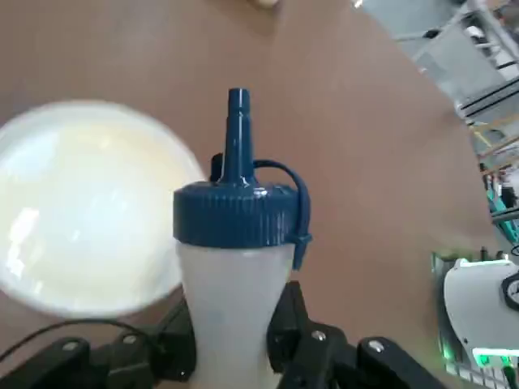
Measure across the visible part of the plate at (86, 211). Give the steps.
Actual size ≈ 18.6 cm
Opposite edges: (101, 102), (101, 317)
Size in the image = 317 − 102 = 215 px
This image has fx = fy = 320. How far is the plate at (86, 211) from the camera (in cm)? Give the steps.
Distance = focal length × actual size ÷ size in the image = 320 × 18.6 ÷ 215 = 27.7 cm
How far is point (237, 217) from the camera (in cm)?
10.1
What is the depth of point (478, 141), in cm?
329.0
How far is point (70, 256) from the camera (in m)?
0.24
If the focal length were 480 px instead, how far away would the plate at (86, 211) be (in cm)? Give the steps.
Distance = focal length × actual size ÷ size in the image = 480 × 18.6 ÷ 215 = 41.5 cm
